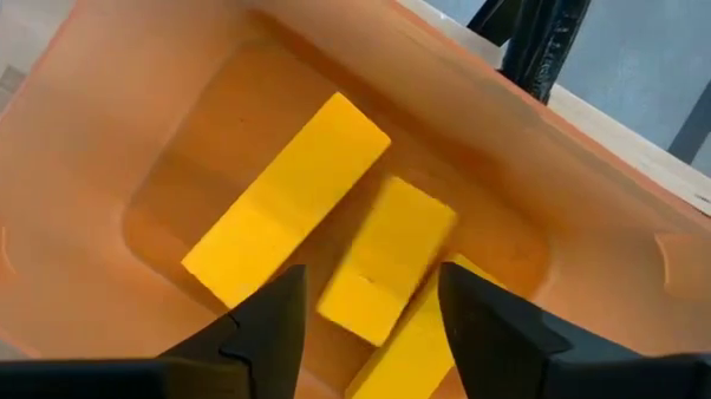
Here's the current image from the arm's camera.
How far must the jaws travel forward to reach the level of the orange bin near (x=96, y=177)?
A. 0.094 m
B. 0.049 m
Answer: B. 0.049 m
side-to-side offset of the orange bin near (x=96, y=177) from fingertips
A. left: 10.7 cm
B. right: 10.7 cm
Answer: A. left: 10.7 cm
